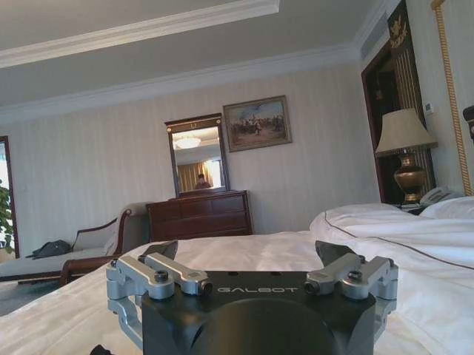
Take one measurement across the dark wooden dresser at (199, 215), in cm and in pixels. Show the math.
Real size ≈ 108.6 cm
Endpoints: (149, 219), (249, 212)
Size in the image = √((249 − 149)² + (219 − 212)²) = 100 px
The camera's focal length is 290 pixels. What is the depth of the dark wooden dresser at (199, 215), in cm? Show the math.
Distance = focal length × real size / size in the image = 290 × 108.6 / 100 = 314.9 cm
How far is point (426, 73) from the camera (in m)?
2.13
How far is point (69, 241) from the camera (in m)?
3.71
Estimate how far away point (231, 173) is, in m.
3.54
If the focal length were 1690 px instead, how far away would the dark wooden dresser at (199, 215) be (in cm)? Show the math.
Distance = focal length × real size / size in the image = 1690 × 108.6 / 100 = 1835.3 cm
